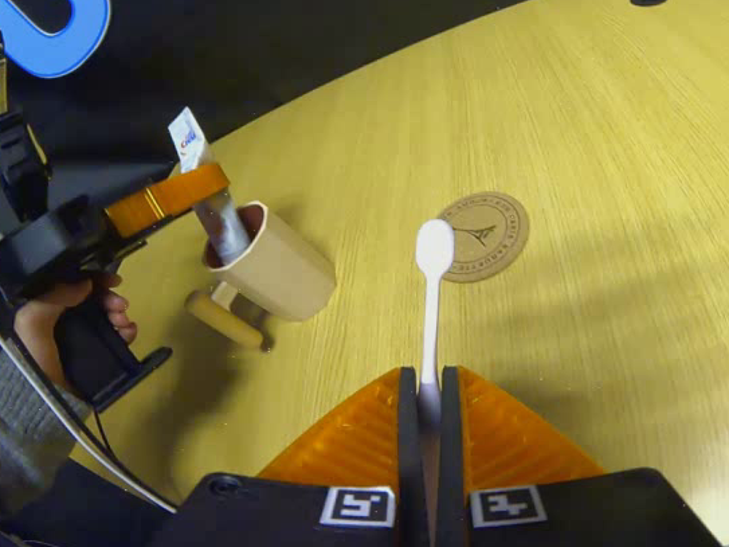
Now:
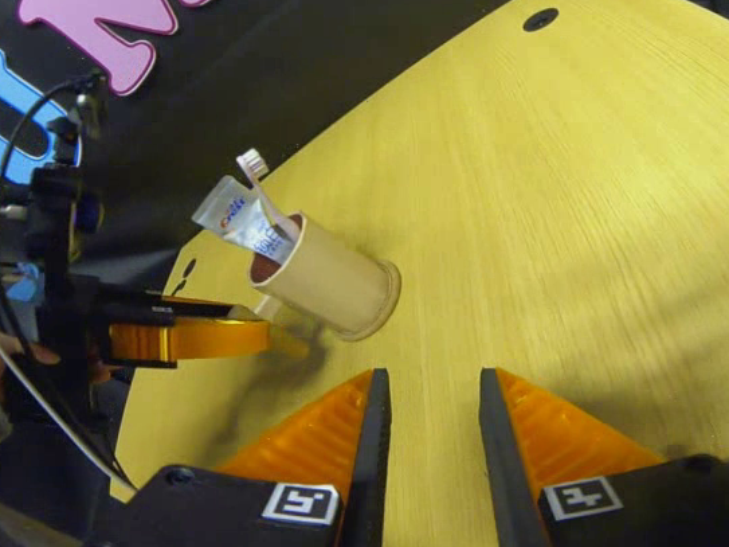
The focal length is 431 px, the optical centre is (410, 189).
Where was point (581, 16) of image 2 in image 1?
[691, 5]
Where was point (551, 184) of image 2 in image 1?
[697, 137]
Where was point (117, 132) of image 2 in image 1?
[157, 12]
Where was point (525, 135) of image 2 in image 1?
[659, 91]
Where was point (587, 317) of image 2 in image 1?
out of view
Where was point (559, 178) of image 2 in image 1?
[704, 133]
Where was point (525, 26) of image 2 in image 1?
[631, 0]
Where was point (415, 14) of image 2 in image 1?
out of view
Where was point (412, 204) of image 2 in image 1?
[532, 136]
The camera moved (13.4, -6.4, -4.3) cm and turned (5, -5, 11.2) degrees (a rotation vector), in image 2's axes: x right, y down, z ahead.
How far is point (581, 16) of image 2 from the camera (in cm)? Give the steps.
Same point in image 1: (691, 5)
Lens distortion: too large to triangulate
Depth by eye ≈ 43.8 cm
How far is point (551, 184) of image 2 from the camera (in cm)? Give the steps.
Same point in image 1: (697, 137)
Lens distortion: too large to triangulate
Depth by eye ≈ 31.3 cm
